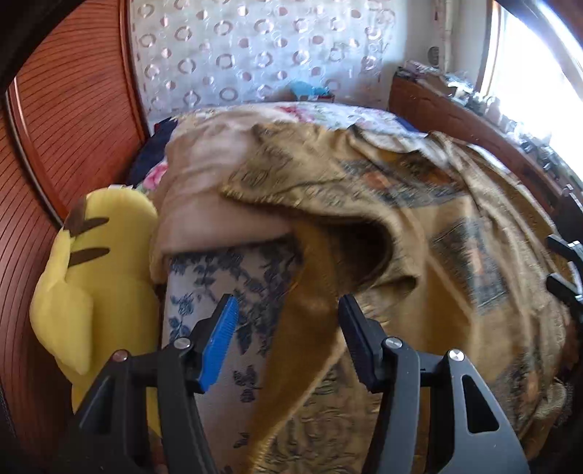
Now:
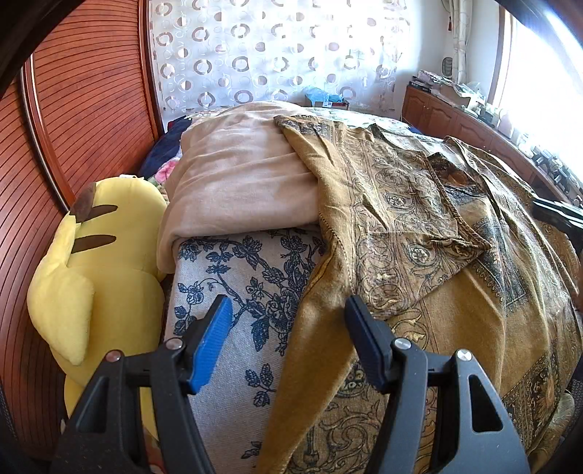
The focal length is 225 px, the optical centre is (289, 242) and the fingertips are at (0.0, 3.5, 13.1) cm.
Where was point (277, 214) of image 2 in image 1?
[256, 227]
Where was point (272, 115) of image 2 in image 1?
[251, 123]
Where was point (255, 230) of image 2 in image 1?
[237, 244]
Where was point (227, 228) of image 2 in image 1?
[211, 243]
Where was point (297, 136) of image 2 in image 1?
[275, 146]
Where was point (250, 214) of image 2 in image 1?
[232, 228]
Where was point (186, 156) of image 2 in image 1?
[170, 170]
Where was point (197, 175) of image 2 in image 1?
[181, 191]
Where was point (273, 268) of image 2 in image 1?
[254, 278]
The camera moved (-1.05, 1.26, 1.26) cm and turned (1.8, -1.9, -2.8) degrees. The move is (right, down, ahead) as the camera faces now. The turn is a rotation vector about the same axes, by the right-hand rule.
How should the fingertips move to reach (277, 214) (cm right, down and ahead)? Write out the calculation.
In image 1: (256, 227)
Lens distortion: small
Without the rotation = (256, 227) rotated by (-1.8, 1.9, 2.8) degrees = (264, 233)
Shift in y = 233 − 214 = 19 px
Pixels from centre = 233 − 242 = -9 px
Depth = (focal length × move down − pixels from centre × move ahead) / shift = (225 × 1.26 − (-9) × 1.26) / 19 = (283.5 − (-11.34)) / 19 = 294.84 / 19 = 15.5 cm
Right of the camera = (x − centre x) × depth / focal length = (277 − 289) × 15.5 / 225 = -0.8 cm
Down from the camera = (y − centre y) × depth / focal length = (214 − 242) × 15.5 / 225 = -1.9 cm
Offset = (right, down, depth) − fingertips = (-0.8, -1.9, 15.5) − (0.0, 3.5, 13.1) = (-0.8, -5.4, 2.4) cm
Between the fingers? no
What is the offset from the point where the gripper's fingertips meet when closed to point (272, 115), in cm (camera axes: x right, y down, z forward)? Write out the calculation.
In image 1: (251, 123)
Lens distortion: too large to triangulate
Depth by eye ≈ 25.6 cm
Right of the camera ≈ -2.2 cm
Down from the camera ≈ -16.3 cm
Offset = (right, down, depth) − fingertips = (-2.2, -16.3, 25.6) − (0.0, 3.5, 13.1) = (-2.2, -19.8, 12.5) cm
Between the fingers? no
